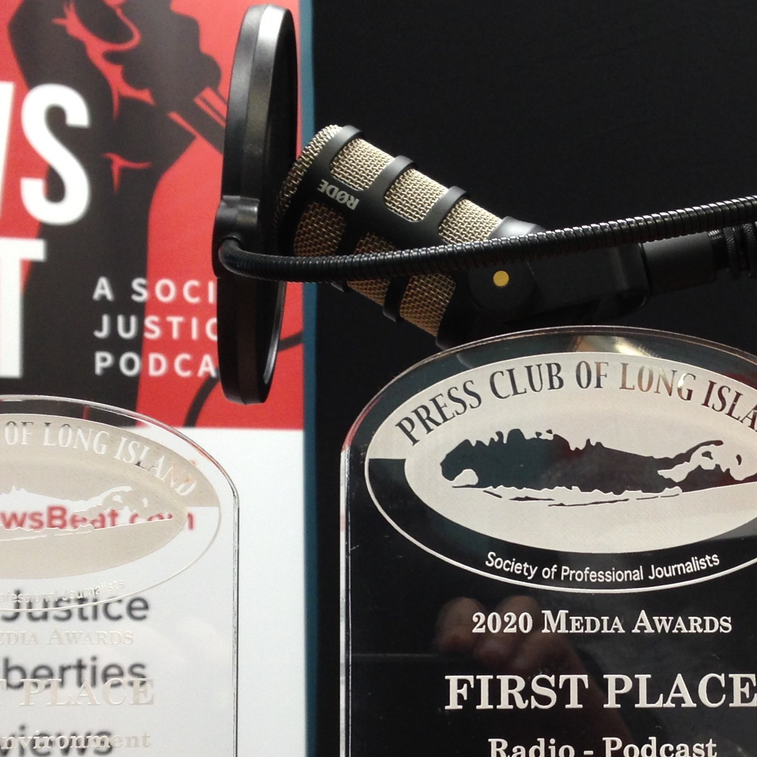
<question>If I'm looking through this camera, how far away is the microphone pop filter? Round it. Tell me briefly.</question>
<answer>Estimated at 26in.</answer>
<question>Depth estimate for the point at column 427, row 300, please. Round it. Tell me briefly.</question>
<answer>Depth: 29in.</answer>
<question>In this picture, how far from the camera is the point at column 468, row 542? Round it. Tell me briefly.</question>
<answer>Roughly 23in from the viewpoint.</answer>
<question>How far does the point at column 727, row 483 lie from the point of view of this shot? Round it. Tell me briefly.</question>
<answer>Depth: 23in.</answer>
